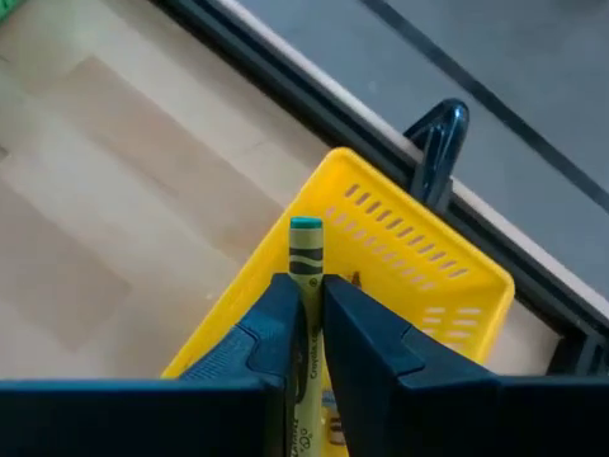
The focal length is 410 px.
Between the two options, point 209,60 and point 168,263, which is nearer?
point 168,263

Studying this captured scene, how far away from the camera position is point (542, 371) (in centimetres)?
26.5

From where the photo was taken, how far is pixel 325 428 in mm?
210

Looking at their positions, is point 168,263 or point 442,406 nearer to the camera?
point 442,406

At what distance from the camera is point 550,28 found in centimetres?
165.4

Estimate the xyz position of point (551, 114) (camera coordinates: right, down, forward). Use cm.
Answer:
(88.2, -40.8, 153.1)

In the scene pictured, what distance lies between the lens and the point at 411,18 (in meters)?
1.463

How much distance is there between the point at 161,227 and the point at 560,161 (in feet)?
5.263

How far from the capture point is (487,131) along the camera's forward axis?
142.6 centimetres

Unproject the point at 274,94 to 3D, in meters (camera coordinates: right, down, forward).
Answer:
(-0.019, -0.084, 0.257)

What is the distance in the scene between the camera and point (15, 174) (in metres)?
0.205

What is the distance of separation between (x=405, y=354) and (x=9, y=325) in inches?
7.87

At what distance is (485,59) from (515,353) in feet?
4.962

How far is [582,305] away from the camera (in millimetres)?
263

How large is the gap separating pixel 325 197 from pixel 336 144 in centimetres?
5.5

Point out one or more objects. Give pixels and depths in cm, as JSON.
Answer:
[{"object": "crayon", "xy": [306, 274], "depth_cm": 10.5}]

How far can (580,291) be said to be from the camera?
271 millimetres

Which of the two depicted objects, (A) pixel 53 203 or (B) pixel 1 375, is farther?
(A) pixel 53 203
